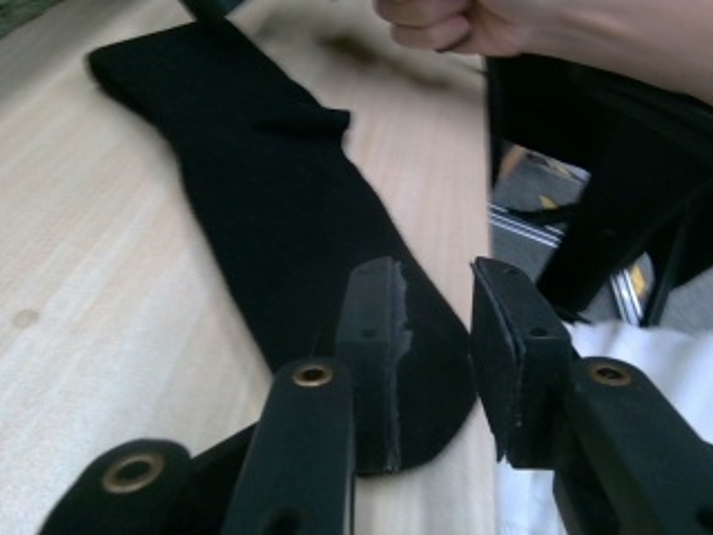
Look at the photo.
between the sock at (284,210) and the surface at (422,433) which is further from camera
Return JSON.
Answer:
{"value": "sock at (284,210)"}
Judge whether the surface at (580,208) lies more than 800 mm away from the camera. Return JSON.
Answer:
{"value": false}
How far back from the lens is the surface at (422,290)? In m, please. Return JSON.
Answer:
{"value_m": 0.194}
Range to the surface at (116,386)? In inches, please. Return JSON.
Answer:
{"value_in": 5.5}
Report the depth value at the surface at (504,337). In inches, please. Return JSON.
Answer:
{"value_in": 3.0}
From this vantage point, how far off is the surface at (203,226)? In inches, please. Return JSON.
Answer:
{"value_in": 7.1}
